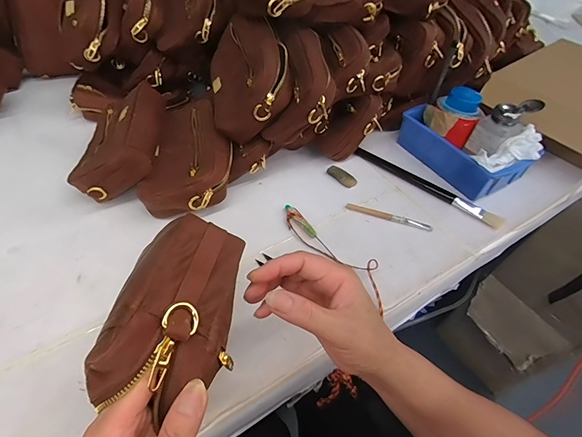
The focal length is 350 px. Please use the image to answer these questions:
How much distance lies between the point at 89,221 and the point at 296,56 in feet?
1.213

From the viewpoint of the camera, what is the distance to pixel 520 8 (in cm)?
73.5

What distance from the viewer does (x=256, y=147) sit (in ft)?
1.721

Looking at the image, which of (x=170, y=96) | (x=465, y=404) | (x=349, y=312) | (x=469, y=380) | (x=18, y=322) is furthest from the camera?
(x=469, y=380)

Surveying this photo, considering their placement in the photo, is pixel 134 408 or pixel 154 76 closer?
pixel 134 408

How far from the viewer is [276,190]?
56.5 centimetres

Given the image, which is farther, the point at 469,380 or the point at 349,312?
the point at 469,380

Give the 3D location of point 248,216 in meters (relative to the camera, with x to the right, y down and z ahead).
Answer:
(-0.063, -0.003, 0.520)

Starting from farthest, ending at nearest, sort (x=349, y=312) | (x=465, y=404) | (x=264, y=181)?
(x=264, y=181), (x=465, y=404), (x=349, y=312)

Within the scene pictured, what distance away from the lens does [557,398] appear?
2.843ft

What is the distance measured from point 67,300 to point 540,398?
50.81 inches

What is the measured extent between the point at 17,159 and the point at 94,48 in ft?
0.699

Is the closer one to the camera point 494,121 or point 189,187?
point 189,187

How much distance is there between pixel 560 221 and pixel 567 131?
17.33 inches

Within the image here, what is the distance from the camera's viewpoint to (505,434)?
315mm

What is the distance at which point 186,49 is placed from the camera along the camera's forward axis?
60.6 cm

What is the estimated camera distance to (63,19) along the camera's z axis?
626 millimetres

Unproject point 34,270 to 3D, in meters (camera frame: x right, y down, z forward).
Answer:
(-0.323, 0.066, 0.433)

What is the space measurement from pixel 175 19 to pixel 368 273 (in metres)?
0.498

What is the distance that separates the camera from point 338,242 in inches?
19.68

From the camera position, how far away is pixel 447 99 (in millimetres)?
630

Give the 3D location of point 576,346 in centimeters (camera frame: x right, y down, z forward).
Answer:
(68.3, 30.8, 86.0)

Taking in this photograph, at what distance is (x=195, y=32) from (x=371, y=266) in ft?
1.490
